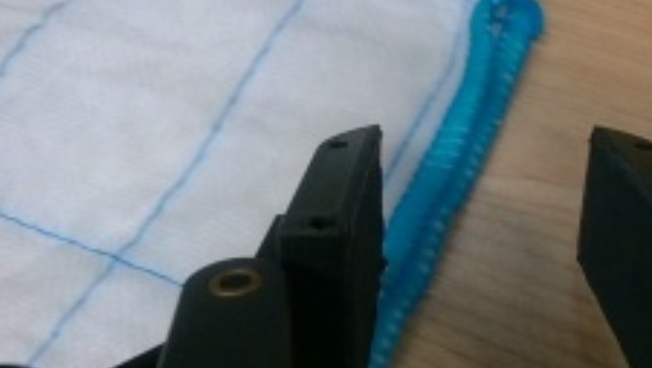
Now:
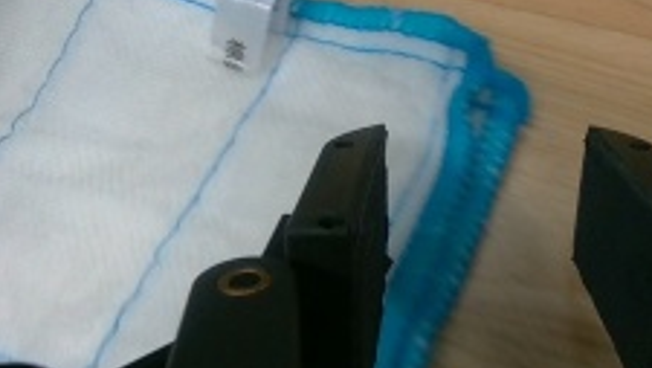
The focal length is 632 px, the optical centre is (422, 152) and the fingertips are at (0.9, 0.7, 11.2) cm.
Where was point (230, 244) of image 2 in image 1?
[269, 138]
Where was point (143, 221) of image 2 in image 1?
[184, 117]
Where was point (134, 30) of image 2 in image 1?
out of view
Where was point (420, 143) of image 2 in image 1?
[444, 54]
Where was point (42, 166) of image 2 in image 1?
[78, 57]
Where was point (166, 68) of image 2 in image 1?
out of view
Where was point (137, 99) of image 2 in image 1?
[175, 5]
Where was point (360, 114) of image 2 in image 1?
[389, 26]
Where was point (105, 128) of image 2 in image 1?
[143, 28]
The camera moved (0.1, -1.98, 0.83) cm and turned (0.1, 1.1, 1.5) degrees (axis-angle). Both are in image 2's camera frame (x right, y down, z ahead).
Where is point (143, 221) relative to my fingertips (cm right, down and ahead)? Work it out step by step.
Same point in image 1: (184, 117)
Lens distortion: small
With the camera's turn undone = (184, 117) rotated by (-0.1, -1.1, -1.5) degrees = (169, 124)
Parallax in y = 124 − 221 = -97 px
Pixels from centre = 124 − 152 = -28 px
Depth = (focal length × move down − pixels from centre × move ahead) / parallax = (632 × (-1.98) − (-28) × 0.83) / (-97) = (-1251.36 − (-23.24)) / (-97) = -1228.12 / (-97) = 12.7 cm
Right of the camera = (x − centre x) × depth / focal length = (143 − 422) × 12.7 / 632 = -5.6 cm
Down from the camera = (y − centre y) × depth / focal length = (221 − 152) × 12.7 / 632 = 1.4 cm
Offset = (right, down, depth) − fingertips = (-5.6, 1.4, 12.7) − (0.9, 0.7, 11.2) = (-6.5, 0.7, 1.5) cm
Between the fingers? no
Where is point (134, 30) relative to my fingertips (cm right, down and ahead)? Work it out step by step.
Same point in image 1: out of view, so can't triangulate
Depth ≈ 14.5 cm
Right of the camera = (x − centre x) × depth / focal length = (134 − 422) × 14.5 / 632 = -6.6 cm
Down from the camera = (y − centre y) × depth / focal length = (30 − 152) × 14.5 / 632 = -2.8 cm
Offset = (right, down, depth) − fingertips = (-6.6, -2.8, 14.5) − (0.9, 0.7, 11.2) = (-7.5, -3.5, 3.3) cm
Between the fingers? no
